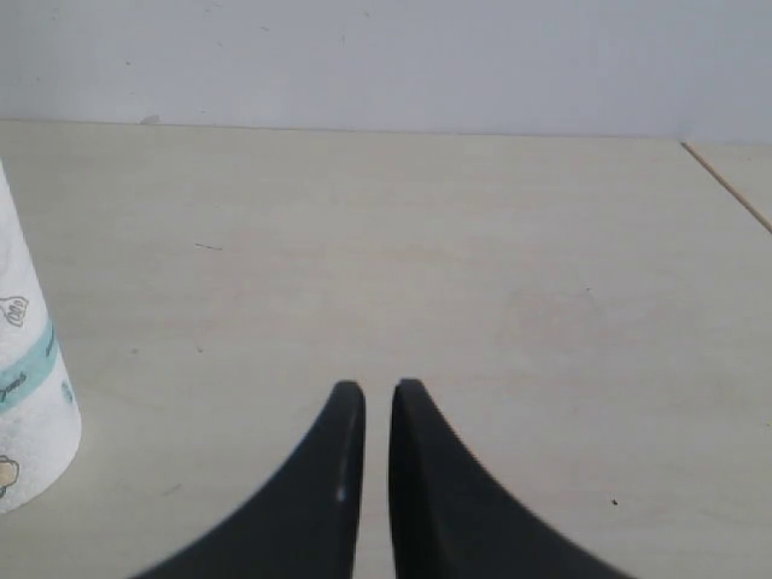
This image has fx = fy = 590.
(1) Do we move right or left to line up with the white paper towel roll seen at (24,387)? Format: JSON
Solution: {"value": "left"}
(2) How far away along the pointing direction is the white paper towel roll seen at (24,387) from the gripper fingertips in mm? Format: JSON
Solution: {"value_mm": 129}
